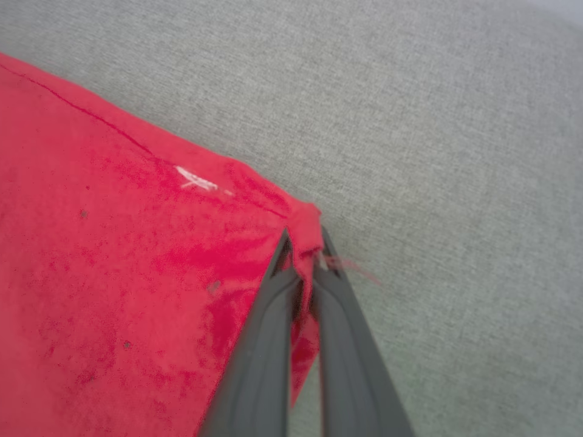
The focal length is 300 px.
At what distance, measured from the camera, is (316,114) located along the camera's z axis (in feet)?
0.512

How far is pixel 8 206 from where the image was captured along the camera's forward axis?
0.455 feet

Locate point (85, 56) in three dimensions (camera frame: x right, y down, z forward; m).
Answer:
(-0.115, -0.090, 0.163)

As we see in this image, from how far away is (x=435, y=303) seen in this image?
0.137m

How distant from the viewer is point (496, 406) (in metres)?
0.129

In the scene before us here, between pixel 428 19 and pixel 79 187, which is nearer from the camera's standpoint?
pixel 79 187

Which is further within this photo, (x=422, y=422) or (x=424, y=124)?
(x=424, y=124)

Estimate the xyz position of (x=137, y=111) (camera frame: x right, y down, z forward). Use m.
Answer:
(-0.080, -0.056, 0.154)

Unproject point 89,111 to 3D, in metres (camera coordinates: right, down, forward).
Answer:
(-0.103, -0.055, 0.151)

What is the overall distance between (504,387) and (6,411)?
21.7 cm

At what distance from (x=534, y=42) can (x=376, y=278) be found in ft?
0.628

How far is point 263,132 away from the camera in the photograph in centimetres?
15.3

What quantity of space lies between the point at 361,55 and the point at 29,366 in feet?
0.730

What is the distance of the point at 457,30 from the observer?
178 millimetres

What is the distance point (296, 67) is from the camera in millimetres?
163

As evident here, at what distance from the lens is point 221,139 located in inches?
5.96

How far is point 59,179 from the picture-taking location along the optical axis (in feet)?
0.466

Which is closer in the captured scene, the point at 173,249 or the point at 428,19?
the point at 173,249

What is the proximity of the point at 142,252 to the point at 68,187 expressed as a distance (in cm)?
4.9

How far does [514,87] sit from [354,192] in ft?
0.400

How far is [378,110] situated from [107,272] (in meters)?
0.156
